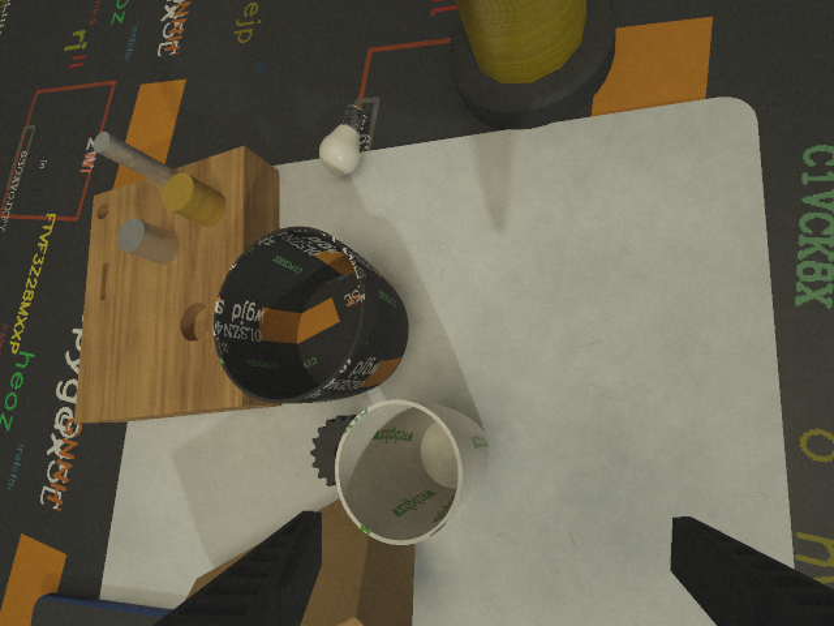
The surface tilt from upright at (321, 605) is 36 deg.
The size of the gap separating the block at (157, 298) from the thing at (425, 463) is 8.9 cm.
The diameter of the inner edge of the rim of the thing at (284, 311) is 8.1 cm.
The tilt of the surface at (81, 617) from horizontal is 0 deg.
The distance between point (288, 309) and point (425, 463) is 12.0 cm.
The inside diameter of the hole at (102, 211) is 1.1 cm.
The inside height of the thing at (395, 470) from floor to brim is 7.4 cm.
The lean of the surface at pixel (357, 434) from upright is 1 deg.
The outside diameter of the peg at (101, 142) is 1.3 cm.
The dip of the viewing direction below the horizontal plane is 66 deg.
